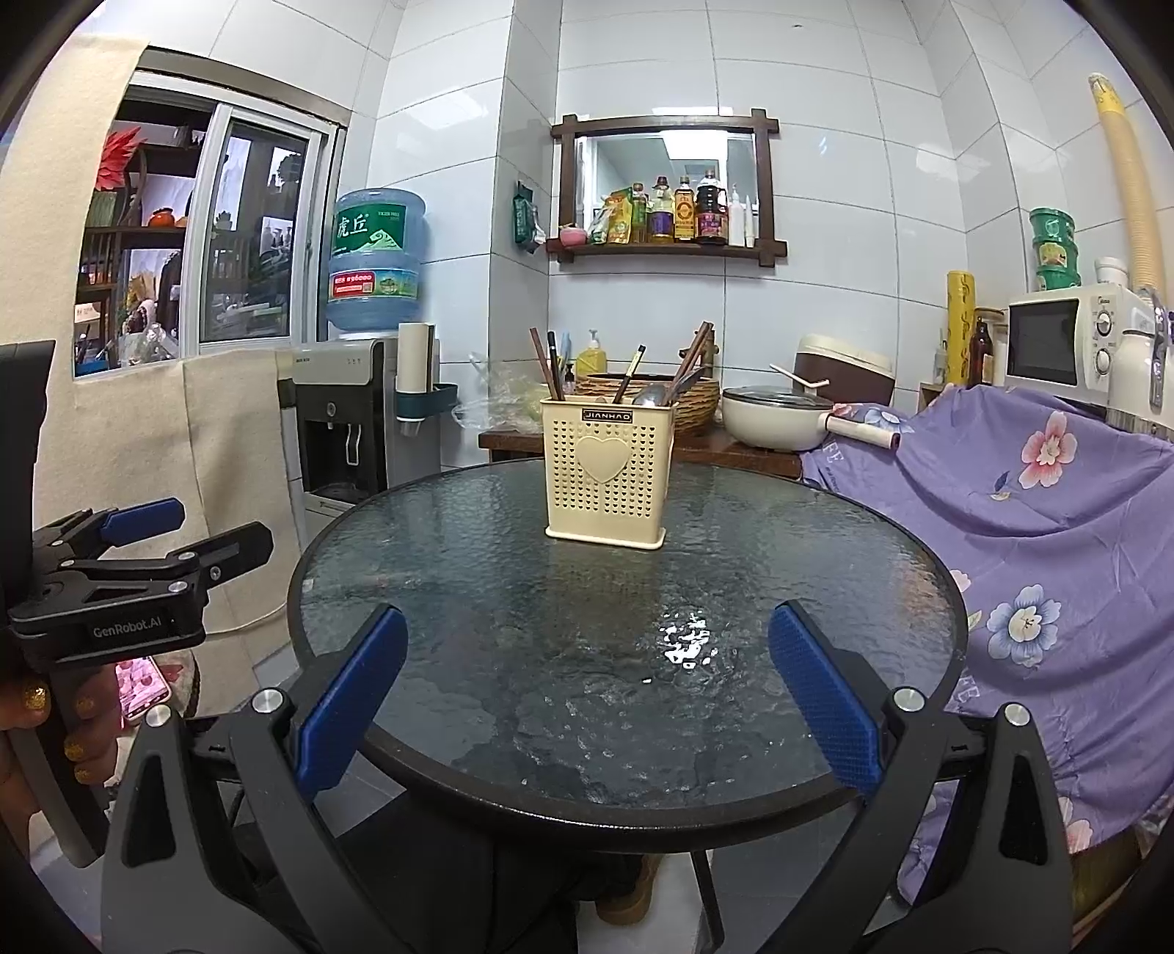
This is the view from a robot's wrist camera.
The cream perforated utensil holder: how wide?
133 mm, roughly.

I'm wondering how far the cream perforated utensil holder at x=606, y=474 is from the white pan at x=778, y=426.
It's about 623 mm.

For my depth test, please say which of the cream perforated utensil holder and the white pan is the farther object.
The white pan, it's more distant.

